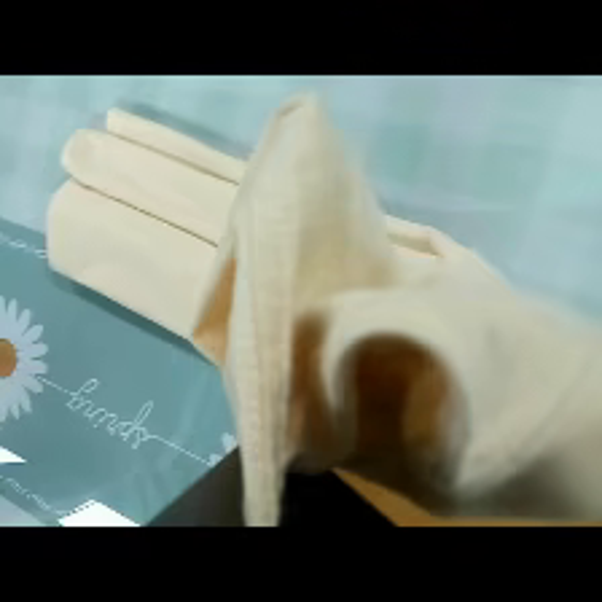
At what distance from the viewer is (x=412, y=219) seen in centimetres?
42.7

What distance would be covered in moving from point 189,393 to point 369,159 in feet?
0.763

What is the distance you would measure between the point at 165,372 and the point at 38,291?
167 mm

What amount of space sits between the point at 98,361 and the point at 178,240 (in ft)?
0.463

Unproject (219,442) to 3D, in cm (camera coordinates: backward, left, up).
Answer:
(-49.6, 3.4, -8.6)

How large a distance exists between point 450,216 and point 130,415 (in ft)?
1.021

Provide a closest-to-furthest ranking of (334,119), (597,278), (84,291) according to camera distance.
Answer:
1. (597,278)
2. (334,119)
3. (84,291)

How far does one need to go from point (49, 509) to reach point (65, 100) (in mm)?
385

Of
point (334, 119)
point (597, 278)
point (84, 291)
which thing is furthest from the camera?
point (84, 291)

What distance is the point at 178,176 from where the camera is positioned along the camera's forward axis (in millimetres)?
515

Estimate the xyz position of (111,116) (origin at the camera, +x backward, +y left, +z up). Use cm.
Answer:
(-54.9, 13.3, 19.5)

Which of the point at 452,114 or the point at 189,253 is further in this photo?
the point at 189,253

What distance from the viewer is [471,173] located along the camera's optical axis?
408mm

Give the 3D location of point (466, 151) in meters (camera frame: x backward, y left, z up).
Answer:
(-0.410, -0.136, 0.122)

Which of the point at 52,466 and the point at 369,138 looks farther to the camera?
the point at 52,466

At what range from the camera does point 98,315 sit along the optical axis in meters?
0.560

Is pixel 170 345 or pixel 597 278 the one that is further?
pixel 170 345

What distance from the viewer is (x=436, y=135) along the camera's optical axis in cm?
41.9

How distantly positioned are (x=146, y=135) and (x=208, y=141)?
63 millimetres

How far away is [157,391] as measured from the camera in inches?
20.74

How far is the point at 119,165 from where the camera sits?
54.0cm

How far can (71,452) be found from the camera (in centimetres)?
57.3

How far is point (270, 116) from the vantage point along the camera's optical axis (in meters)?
0.479
